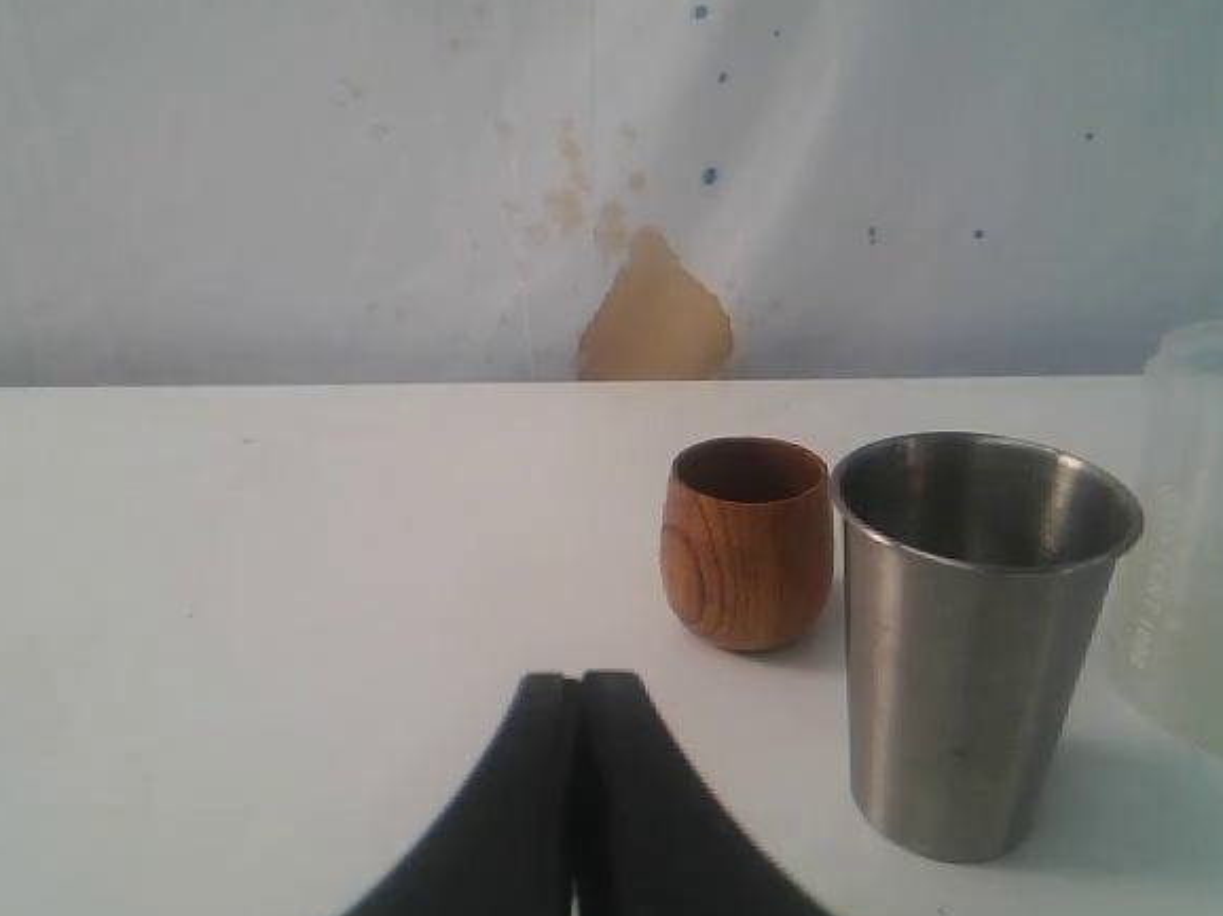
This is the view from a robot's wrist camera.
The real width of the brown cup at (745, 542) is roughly 6.8cm.
